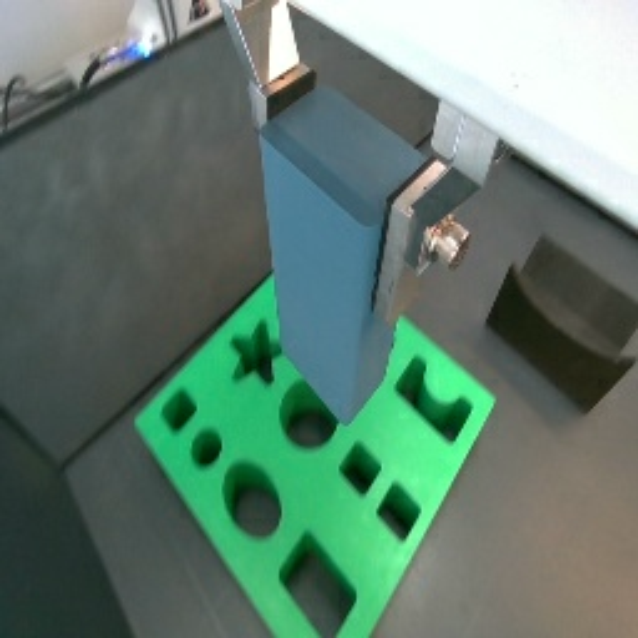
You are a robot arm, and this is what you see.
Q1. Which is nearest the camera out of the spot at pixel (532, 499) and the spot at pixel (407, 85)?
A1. The spot at pixel (532, 499).

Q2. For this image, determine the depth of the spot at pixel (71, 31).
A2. ~72.6 cm.

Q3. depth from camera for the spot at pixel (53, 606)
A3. ~27.0 cm.

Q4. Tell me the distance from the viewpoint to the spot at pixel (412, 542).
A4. ~29.7 cm.

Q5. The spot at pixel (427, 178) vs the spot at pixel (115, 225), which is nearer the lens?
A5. The spot at pixel (427, 178).

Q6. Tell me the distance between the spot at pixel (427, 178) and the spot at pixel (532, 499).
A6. ~33.5 cm.

